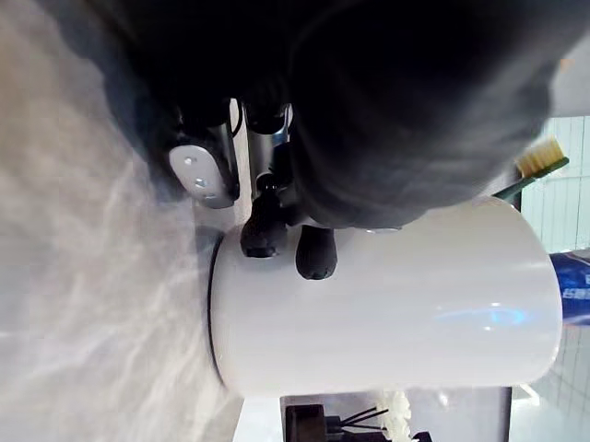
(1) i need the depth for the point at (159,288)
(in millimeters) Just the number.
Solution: 93
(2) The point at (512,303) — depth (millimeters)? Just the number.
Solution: 115
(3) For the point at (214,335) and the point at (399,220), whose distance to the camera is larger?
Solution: point at (214,335)
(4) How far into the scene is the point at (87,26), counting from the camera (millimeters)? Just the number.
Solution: 68
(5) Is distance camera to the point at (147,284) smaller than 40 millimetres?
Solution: Nope.
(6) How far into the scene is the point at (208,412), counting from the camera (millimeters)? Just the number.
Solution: 123
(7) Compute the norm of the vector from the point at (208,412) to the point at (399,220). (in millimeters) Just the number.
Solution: 117
